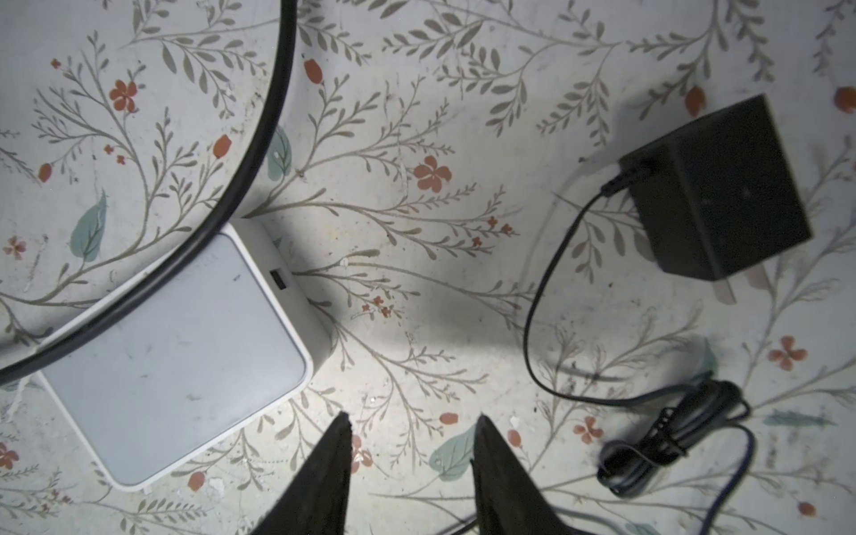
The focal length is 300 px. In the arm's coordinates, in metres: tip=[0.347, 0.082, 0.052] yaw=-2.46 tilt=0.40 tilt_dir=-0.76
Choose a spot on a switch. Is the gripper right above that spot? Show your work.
Switch: pixel (176, 352)
Going straight down, the gripper lands at: (414, 372)
Offset right in the picture ≈ -0.094 m
Offset up in the picture ≈ 0.014 m
Picture right, in the arm's axes = (cos(yaw), sin(yaw)) = (cos(-2.46), sin(-2.46)) = (-0.777, -0.630)
Picture up, in the arm's axes = (-sin(yaw), cos(yaw)) = (0.630, -0.777)
Move = offset right * picture right + offset up * picture up = -0.094 * (-0.777, -0.630) + 0.014 * (0.630, -0.777) = (0.082, 0.048) m
Target = tip + move = (0.347, 0.082) + (0.082, 0.048) = (0.429, 0.130) m
Length of the move = sqrt(0.082^2 + 0.048^2) = 0.095 m
Lined up (within 0.02 m)? 0.095 >= 0.02, so no
